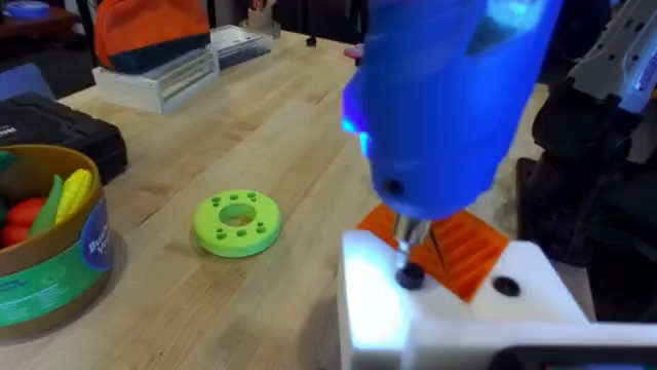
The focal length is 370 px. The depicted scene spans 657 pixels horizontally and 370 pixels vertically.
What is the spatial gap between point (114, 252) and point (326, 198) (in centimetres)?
23.1

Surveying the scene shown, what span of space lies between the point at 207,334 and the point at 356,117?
0.862ft

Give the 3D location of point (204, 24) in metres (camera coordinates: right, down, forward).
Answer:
(-0.221, -0.301, 0.685)

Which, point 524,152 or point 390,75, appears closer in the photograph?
point 390,75

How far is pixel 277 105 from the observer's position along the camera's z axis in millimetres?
648

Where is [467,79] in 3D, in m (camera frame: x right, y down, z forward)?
(0.032, -0.025, 0.085)

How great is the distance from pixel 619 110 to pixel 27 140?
0.60 meters

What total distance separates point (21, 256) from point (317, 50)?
30.77 inches

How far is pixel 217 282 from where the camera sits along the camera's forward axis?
0.34 m

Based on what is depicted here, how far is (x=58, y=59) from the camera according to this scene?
2.85 meters

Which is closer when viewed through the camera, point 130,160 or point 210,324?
point 210,324

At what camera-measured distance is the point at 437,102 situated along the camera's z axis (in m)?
0.09

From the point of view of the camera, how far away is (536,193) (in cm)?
45.3

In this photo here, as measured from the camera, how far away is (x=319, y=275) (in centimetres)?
36.0

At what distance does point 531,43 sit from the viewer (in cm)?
8.5

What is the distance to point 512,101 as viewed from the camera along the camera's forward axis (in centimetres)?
9.3

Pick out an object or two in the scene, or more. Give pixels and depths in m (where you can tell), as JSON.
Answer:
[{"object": "black case", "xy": [51, 128], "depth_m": 0.413}, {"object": "bright green ring", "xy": [237, 222]}, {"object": "small dark screw", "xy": [411, 275]}, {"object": "bucket", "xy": [46, 269], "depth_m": 0.255}]

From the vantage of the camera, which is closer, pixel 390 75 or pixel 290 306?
pixel 390 75
